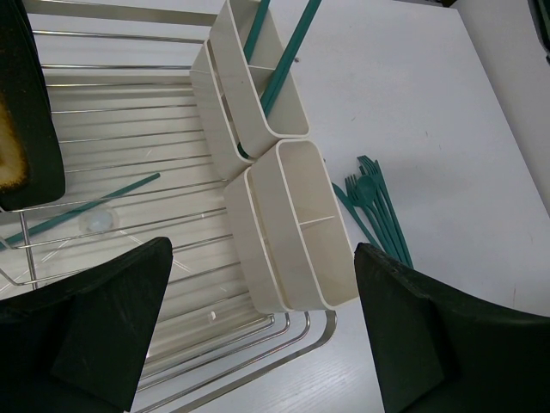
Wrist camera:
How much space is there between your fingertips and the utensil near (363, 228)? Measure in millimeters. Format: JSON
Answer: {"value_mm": 371}
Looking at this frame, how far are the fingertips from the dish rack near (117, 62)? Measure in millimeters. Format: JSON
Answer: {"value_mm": 364}
